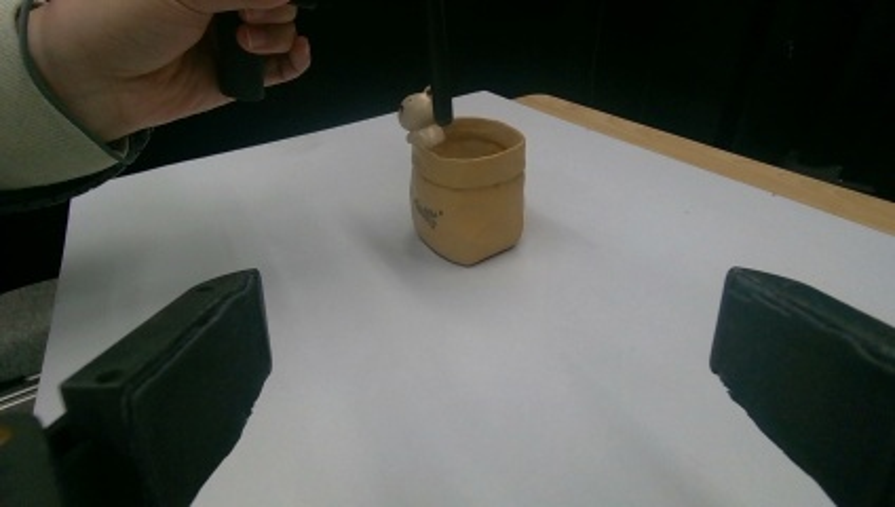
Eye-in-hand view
The distance between the camera and the tan pouch-shaped cup at (x=467, y=180) comes out to 0.28 m.
Measured across, the tan pouch-shaped cup at (x=467, y=180) comes to 0.07 m.
At its longest, the tan pouch-shaped cup at (x=467, y=180) measures roughly 0.11 m.
